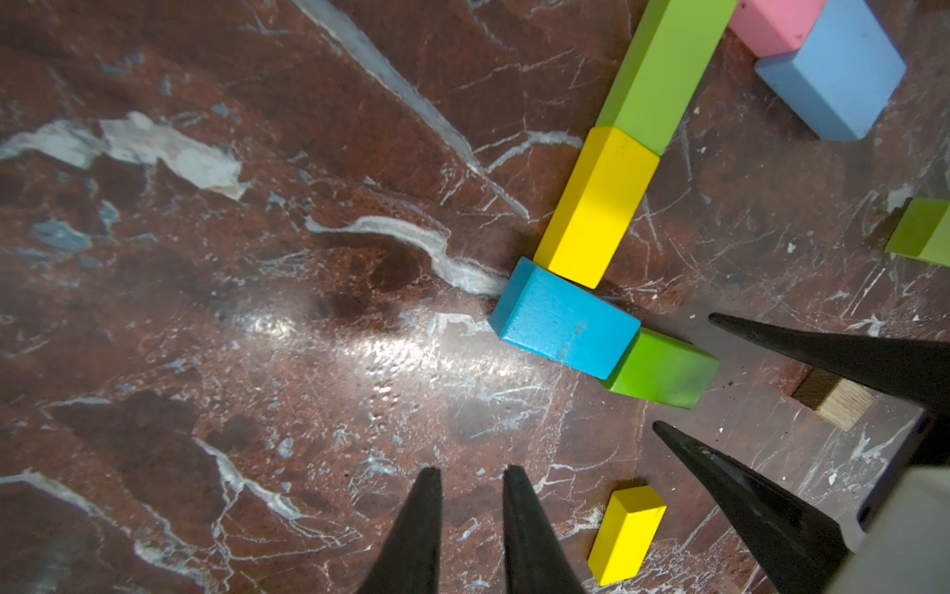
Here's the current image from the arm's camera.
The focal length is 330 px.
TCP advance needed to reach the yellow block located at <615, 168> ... 0.06 metres
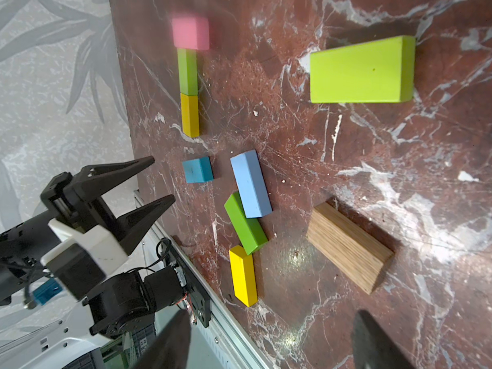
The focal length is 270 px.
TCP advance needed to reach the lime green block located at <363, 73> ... 0.09 metres
